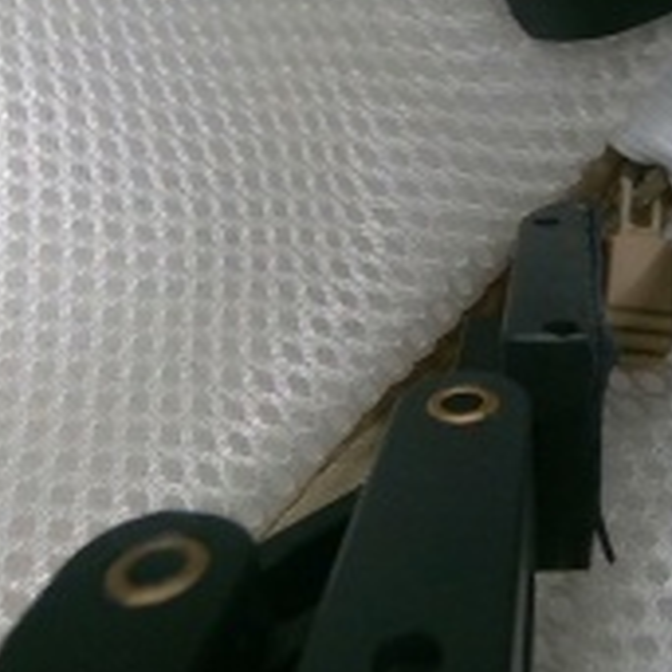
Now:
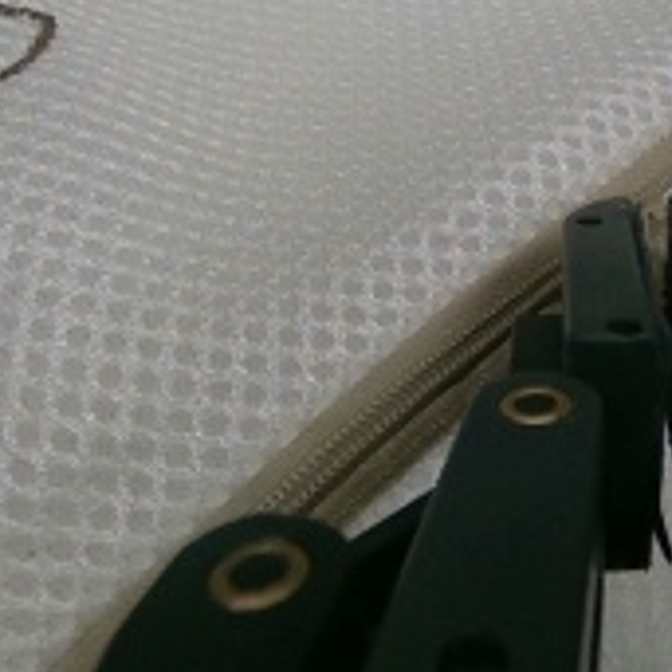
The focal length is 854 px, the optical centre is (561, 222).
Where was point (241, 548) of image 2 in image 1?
on the gripper
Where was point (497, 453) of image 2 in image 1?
on the gripper
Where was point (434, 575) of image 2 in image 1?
on the gripper
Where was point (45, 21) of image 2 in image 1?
out of view
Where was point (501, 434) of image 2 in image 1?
on the gripper
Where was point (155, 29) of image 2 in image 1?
out of view
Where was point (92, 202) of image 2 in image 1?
out of view
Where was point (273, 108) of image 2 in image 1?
out of view
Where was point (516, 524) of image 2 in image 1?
on the gripper
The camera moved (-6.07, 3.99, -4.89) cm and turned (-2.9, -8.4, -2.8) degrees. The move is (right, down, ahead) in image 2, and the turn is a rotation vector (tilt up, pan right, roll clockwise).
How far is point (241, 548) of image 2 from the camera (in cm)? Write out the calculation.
In image 1: it moves with the camera, so can't triangulate
Depth by eye: about 6.0 cm
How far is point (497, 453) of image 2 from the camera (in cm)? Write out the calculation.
In image 1: it moves with the camera, so can't triangulate
Depth by eye: about 6.6 cm
